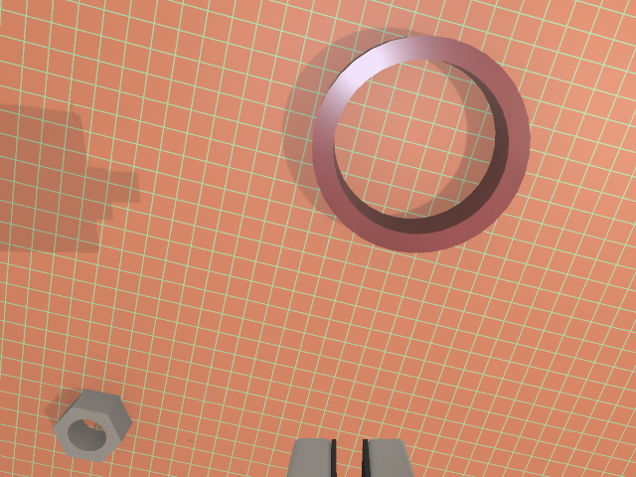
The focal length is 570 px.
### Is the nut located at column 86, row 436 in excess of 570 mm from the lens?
no

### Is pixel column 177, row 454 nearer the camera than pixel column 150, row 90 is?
no

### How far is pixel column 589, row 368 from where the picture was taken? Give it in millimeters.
305

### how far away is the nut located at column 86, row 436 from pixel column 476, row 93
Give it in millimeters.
275

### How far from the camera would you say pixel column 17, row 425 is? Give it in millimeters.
333

